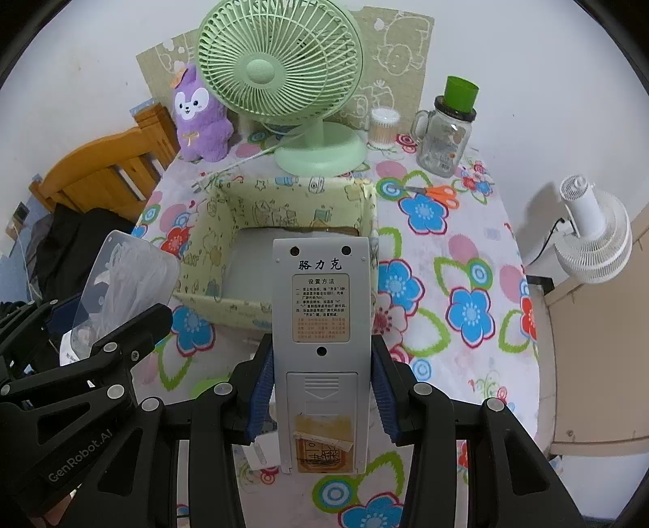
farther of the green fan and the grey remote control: green fan
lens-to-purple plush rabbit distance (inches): 14.0
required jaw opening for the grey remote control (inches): 1.6
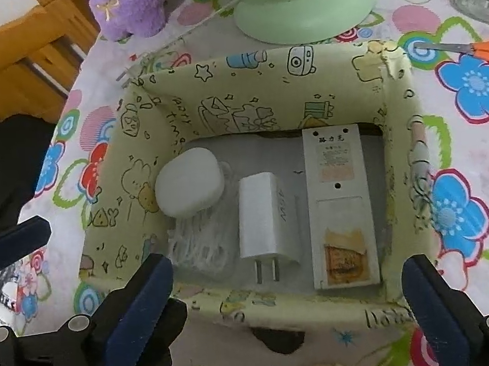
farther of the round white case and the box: round white case
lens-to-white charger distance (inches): 7.6
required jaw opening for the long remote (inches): 1.7
